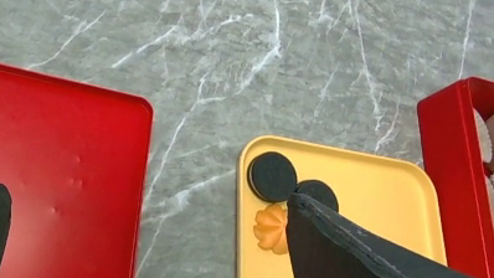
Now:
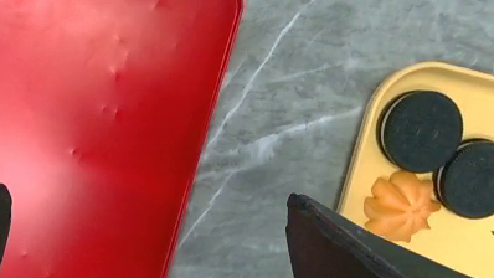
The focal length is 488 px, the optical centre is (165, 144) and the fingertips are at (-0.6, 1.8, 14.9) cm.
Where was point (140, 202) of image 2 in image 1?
[105, 242]
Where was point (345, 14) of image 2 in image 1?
[211, 116]
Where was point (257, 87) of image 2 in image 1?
[169, 161]
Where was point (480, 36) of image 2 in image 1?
[289, 125]
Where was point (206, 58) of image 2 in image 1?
[135, 143]
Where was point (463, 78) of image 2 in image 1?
[288, 145]
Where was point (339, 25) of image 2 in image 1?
[209, 122]
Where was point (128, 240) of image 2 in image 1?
[99, 272]
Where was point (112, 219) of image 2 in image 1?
[86, 256]
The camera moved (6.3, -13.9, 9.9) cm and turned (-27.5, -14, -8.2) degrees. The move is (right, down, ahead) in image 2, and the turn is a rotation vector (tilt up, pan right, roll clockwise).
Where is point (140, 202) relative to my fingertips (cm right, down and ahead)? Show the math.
Match in image 1: (105, 242)
Lens distortion: small
With the camera's turn undone = (105, 242) rotated by (27.5, 14, 8.2) degrees = (231, 1)
Parallax in y = 1 - 202 = -201 px
Pixels from centre = 1 - 144 = -143 px
Depth = (focal length · move down - pixels from centre · move ahead) / parallax = (488 · (-13.9) - (-143) · 9.9) / (-201) = (-6783.2 - (-1415.7)) / (-201) = -5367.5 / (-201) = 26.7 cm
Right of the camera = (x - centre x) · depth / focal length = (140 - 165) · 26.7 / 488 = -1.4 cm
Down from the camera = (y - centre y) · depth / focal length = (202 - 144) · 26.7 / 488 = 3.2 cm
Offset = (right, down, depth) - fingertips = (-1.4, 3.2, 26.7) - (-0.6, 1.8, 14.9) = (-0.8, 1.4, 11.8) cm
Between the fingers? no
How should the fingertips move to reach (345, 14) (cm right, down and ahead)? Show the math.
Match in image 1: (211, 116)
Lens distortion: small
With the camera's turn undone = (211, 116) rotated by (27.5, 14, 8.2) degrees = (381, -139)
Parallax in y = -139 - 14 = -153 px
Pixels from centre = -139 - 144 = -283 px
Depth = (focal length · move down - pixels from centre · move ahead) / parallax = (488 · (-13.9) - (-283) · 9.9) / (-153) = (-6783.2 - (-2801.7)) / (-153) = -3981.5 / (-153) = 26.0 cm
Right of the camera = (x - centre x) · depth / focal length = (345 - 165) · 26.0 / 488 = 9.6 cm
Down from the camera = (y - centre y) · depth / focal length = (14 - 144) · 26.0 / 488 = -6.9 cm
Offset = (right, down, depth) - fingertips = (9.6, -6.9, 26.0) - (-0.6, 1.8, 14.9) = (10.2, -8.7, 11.1) cm
Between the fingers? no
